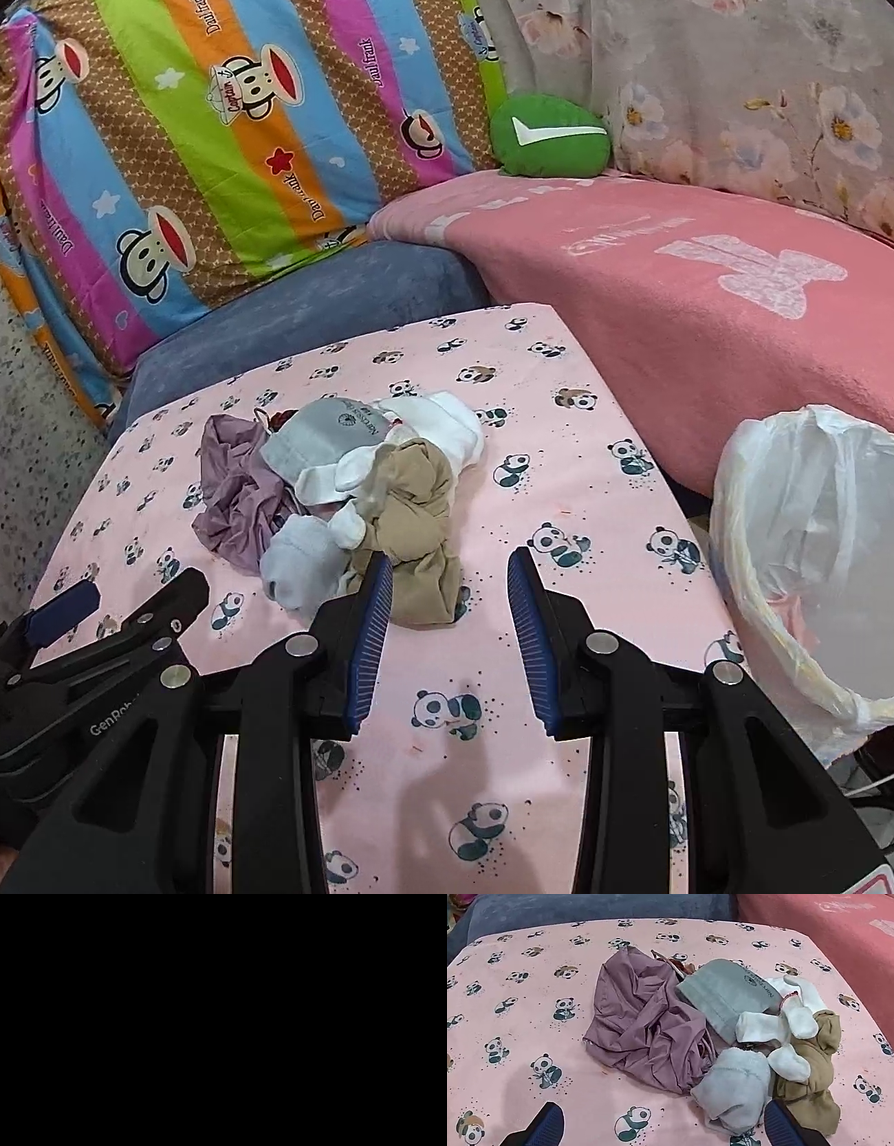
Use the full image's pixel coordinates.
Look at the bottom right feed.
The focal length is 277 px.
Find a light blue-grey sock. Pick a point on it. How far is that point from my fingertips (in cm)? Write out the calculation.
Where the fingertips would meet: at (663, 1099), depth ≈ 13.1 cm
Light blue-grey sock: at (734, 1087), depth ≈ 17.3 cm
Ahead = object depth - fingertip depth = 17.3 - 13.1 = 4.2 cm
Right of the fingertips ≈ 4.6 cm
Down from the fingertips ≈ 0.5 cm
Total distance = sqrt(ahead^2 + right^2 + down^2) = sqrt(4.2^2 + 4.6^2 + 0.5^2) = 6.2 cm
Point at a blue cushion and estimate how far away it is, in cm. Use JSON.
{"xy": [605, 894], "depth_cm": 59.1}
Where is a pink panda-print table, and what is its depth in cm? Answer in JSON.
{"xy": [488, 1074], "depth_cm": 22.6}
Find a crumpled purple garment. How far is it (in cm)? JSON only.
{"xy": [640, 1024], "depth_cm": 20.9}
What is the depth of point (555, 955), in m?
0.373
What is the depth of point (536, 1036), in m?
0.261
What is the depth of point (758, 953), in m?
0.384
